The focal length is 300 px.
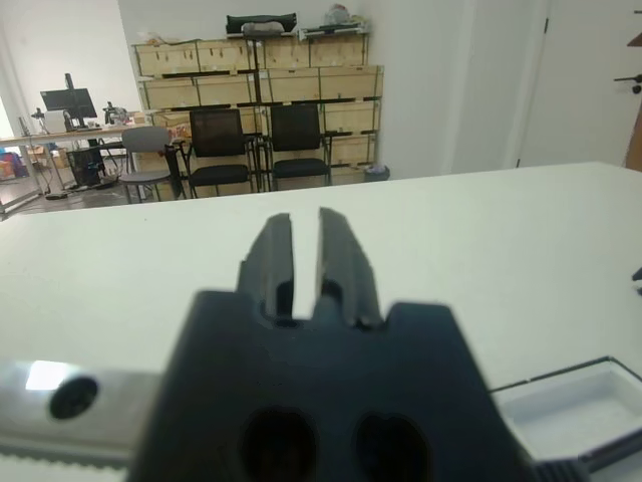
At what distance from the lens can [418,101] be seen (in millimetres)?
2456

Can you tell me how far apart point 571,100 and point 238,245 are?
2735mm

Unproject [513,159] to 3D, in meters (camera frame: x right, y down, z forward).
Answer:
(1.825, -0.724, 2.566)

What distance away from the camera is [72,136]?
2.545 m

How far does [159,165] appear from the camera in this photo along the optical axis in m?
2.313

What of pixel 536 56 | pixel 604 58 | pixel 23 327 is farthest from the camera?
pixel 536 56

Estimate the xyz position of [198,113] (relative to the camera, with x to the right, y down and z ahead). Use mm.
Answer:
(-797, -973, 2243)

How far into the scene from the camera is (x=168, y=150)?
6.855 feet

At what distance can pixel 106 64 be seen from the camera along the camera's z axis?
2909mm

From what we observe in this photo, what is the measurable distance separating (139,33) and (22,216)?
95.98 inches

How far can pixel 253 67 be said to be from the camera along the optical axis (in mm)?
2398

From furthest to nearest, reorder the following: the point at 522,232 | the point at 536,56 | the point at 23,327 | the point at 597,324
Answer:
the point at 536,56 → the point at 522,232 → the point at 23,327 → the point at 597,324

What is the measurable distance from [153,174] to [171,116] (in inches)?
26.73

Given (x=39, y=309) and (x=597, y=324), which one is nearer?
(x=597, y=324)

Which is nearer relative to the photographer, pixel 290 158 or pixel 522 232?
pixel 522 232

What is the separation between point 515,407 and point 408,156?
2733mm

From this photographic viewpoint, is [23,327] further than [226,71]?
No

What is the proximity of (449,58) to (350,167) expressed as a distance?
1.116m

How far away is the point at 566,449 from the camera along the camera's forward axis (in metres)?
0.142

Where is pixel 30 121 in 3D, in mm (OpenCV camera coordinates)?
(-2756, -1227, 2924)

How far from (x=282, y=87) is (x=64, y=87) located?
2331mm

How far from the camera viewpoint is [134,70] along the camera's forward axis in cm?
237.1

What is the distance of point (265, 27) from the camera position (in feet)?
7.374
